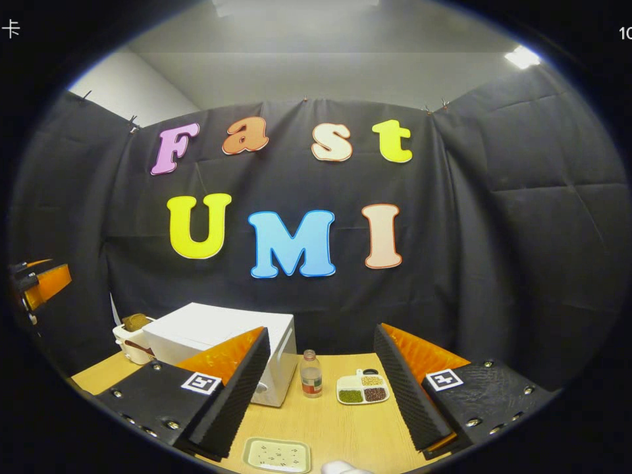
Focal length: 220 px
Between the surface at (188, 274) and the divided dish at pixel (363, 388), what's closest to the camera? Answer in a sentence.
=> Looking at the surface at (188, 274) and the divided dish at pixel (363, 388), the camera sits closer to the divided dish at pixel (363, 388).
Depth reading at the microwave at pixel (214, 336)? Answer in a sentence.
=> The distance from the camera to the microwave at pixel (214, 336) comes out to 441 mm.
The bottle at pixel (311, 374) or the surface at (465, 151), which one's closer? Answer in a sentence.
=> Between the surface at (465, 151) and the bottle at pixel (311, 374), the lens is nearest to the bottle at pixel (311, 374).
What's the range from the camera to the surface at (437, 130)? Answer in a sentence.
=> The surface at (437, 130) is at a depth of 835 mm.
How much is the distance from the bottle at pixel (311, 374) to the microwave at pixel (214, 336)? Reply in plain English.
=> Straight-line distance, the bottle at pixel (311, 374) to the microwave at pixel (214, 336): 276 mm.
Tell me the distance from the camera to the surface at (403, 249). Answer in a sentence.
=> The surface at (403, 249) sits 831 mm from the camera.
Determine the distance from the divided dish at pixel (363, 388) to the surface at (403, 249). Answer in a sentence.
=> The Euclidean distance from the divided dish at pixel (363, 388) to the surface at (403, 249) measures 629 mm.
